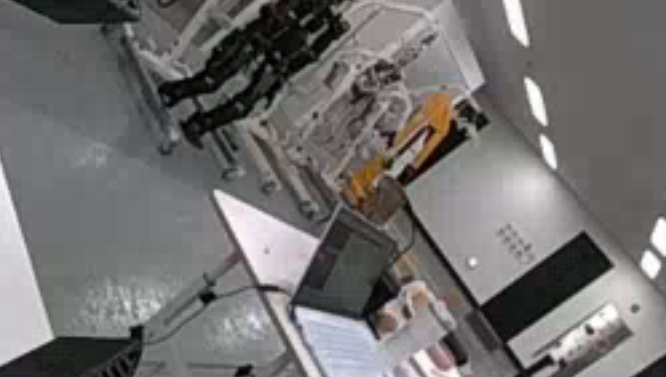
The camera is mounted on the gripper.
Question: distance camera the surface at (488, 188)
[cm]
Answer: 769.0 cm.

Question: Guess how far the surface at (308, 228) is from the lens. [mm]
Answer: 4639 mm.

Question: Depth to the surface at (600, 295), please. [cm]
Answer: 738.8 cm.

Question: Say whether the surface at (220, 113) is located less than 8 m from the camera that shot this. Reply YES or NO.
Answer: YES.

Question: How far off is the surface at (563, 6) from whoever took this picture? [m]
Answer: 4.586 m.

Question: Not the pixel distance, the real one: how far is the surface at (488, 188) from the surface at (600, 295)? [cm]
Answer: 197.7 cm.

